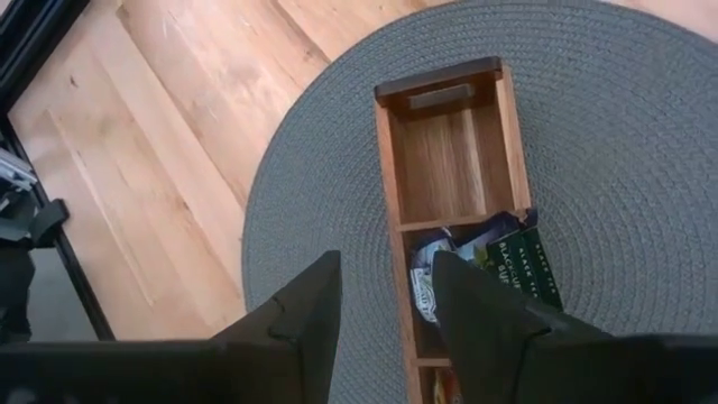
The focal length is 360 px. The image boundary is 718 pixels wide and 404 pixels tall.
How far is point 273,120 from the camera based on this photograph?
0.308 m

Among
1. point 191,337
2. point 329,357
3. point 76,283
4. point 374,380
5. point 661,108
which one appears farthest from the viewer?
point 76,283

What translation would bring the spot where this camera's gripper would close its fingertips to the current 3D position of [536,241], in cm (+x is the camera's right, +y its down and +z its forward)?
(7.8, 0.0, 6.8)

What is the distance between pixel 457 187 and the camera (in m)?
0.242

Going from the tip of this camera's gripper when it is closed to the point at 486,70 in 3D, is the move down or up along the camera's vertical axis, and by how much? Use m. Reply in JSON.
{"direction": "up", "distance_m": 0.088}

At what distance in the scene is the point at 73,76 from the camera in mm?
405

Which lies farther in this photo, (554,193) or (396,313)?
(396,313)

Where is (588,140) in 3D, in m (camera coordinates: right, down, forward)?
(0.145, -0.040, 0.225)

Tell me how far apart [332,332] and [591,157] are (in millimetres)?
212

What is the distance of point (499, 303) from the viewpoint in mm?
72

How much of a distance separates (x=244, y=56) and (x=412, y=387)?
29.5cm

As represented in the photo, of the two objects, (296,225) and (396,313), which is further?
(296,225)

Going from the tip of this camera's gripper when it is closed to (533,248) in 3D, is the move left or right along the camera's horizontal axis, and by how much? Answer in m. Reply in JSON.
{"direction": "right", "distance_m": 0.076}

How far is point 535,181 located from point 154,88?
14.00 inches

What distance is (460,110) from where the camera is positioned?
0.241 metres

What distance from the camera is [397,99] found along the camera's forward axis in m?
0.211

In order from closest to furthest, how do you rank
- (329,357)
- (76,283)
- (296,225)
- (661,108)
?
1. (329,357)
2. (661,108)
3. (296,225)
4. (76,283)

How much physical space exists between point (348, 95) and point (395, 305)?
16.2cm

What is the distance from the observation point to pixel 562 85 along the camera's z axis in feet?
0.760

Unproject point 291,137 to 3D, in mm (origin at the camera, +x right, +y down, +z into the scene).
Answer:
(-53, -55, 298)

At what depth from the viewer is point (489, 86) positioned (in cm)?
20.6

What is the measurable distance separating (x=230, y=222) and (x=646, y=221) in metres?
0.299

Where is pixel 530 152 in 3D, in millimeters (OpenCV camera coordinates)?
(114, -34, 236)

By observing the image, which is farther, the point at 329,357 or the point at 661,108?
the point at 661,108

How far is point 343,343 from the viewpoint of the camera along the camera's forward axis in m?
0.271

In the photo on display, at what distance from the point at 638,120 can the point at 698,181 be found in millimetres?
46

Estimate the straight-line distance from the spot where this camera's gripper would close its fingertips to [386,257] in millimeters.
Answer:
157
